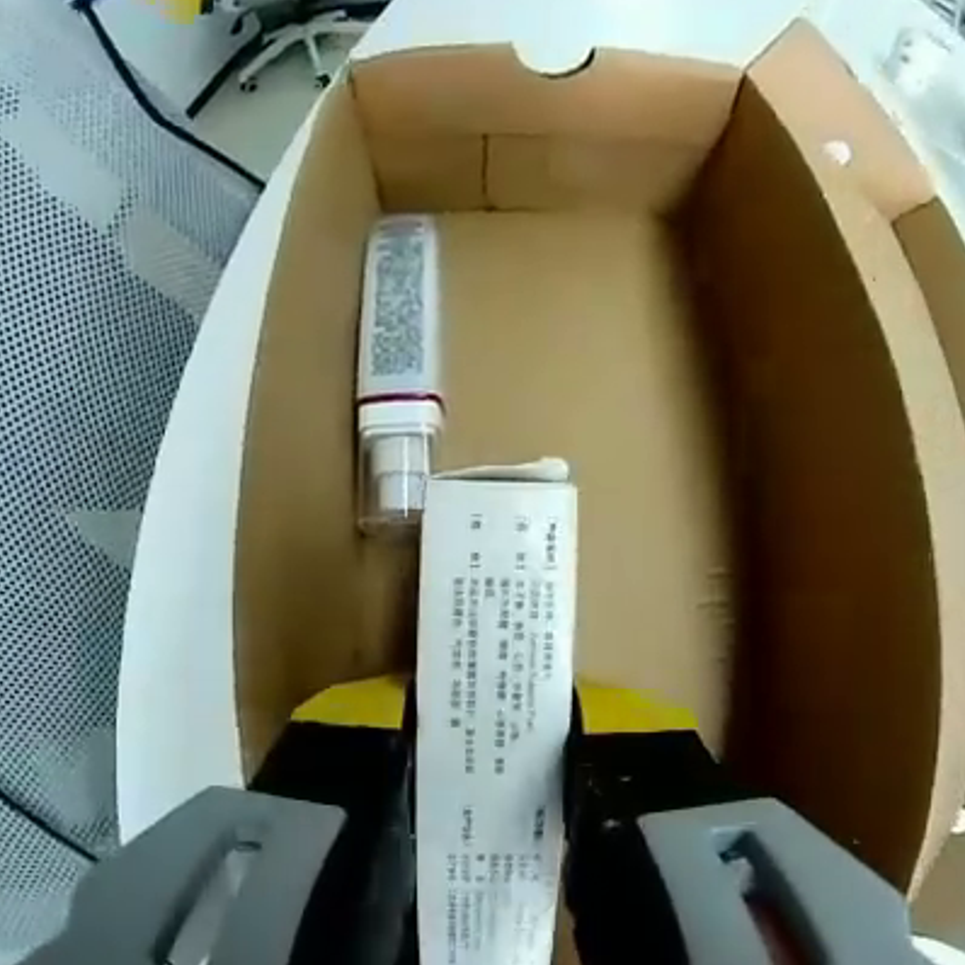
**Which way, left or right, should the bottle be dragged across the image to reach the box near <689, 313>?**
Right.

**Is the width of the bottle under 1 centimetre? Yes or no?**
No.

